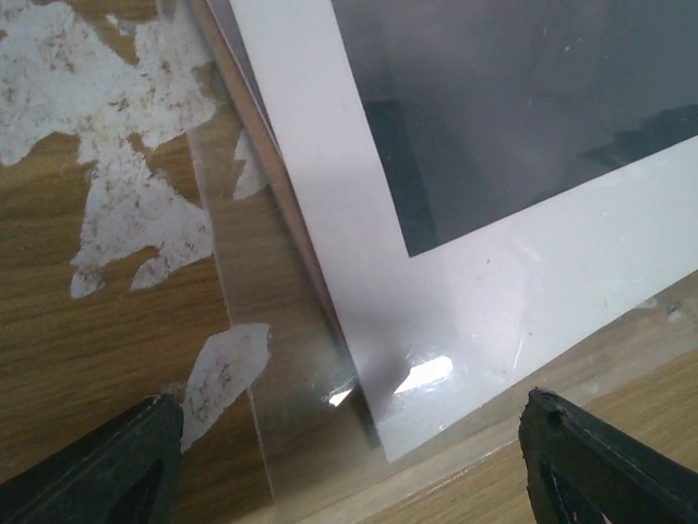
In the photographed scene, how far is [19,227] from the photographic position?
0.085m

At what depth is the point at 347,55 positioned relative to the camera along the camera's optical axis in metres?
0.110

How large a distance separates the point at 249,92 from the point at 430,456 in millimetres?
112

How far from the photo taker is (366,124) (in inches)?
4.38

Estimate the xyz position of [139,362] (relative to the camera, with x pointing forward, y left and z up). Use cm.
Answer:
(9.4, 4.6, -2.1)

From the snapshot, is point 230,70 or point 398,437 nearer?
point 230,70

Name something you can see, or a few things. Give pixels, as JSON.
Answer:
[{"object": "clear sheet", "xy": [245, 360]}]

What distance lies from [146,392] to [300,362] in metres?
0.036

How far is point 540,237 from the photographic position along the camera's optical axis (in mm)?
139

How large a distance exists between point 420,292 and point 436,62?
0.065 m

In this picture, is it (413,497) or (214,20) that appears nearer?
(214,20)

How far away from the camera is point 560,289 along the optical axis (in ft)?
0.474

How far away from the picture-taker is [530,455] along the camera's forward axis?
96 mm

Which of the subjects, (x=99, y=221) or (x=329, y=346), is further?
(x=329, y=346)

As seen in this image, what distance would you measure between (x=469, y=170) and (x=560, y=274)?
5.1 cm

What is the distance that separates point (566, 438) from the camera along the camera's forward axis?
0.263 feet

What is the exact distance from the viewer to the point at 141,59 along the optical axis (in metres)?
0.093

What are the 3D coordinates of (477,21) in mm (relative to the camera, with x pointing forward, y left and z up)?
(126, -39, 73)
